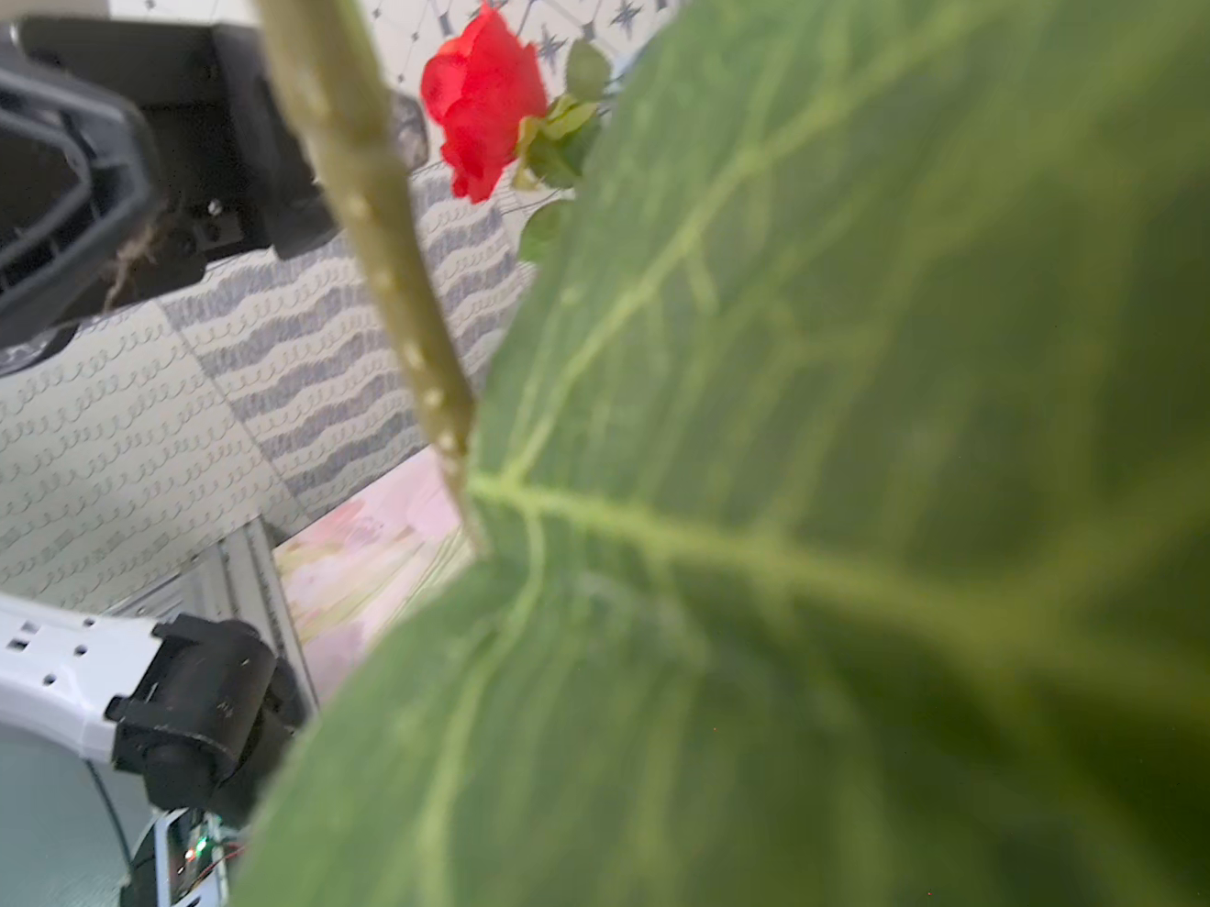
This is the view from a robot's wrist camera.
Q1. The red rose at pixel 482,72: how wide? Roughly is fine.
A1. About 7 cm.

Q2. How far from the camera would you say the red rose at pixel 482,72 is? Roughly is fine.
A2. About 29 cm.

